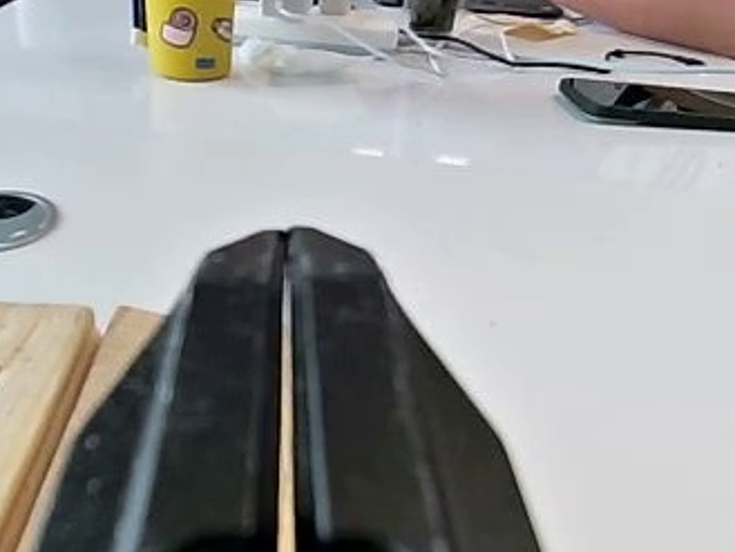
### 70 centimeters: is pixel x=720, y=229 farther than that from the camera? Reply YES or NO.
NO.

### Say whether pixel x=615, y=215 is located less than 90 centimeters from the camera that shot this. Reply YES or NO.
YES.

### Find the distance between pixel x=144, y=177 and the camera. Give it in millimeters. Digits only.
359

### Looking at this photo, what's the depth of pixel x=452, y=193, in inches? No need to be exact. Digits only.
15

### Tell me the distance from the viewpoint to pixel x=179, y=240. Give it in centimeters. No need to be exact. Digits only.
31

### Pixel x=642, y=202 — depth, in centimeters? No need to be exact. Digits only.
41

